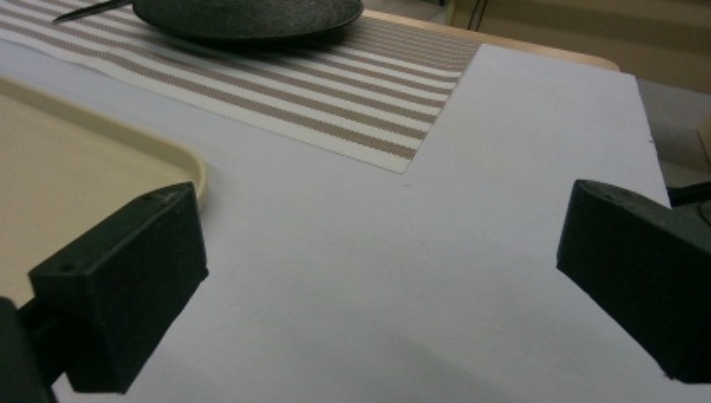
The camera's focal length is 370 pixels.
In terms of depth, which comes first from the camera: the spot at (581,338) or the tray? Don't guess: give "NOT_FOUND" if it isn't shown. the spot at (581,338)
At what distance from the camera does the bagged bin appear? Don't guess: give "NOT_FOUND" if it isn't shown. NOT_FOUND
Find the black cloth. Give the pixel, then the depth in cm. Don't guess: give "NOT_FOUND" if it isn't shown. NOT_FOUND
